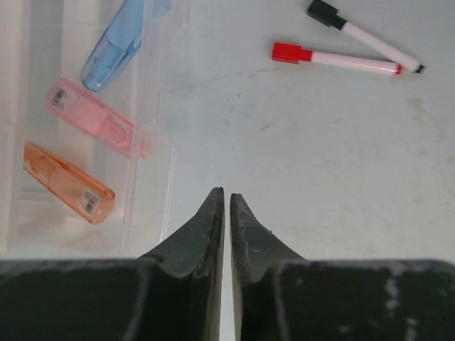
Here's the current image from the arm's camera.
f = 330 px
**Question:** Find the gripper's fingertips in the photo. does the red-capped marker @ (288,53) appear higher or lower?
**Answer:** higher

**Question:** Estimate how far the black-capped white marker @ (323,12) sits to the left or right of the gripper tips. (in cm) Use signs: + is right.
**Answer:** 8.0

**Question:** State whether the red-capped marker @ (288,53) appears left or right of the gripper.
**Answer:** right

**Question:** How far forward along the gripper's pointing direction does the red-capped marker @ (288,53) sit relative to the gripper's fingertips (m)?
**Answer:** 0.165

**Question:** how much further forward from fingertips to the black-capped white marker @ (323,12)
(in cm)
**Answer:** 18.5

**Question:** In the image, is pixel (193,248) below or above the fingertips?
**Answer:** below

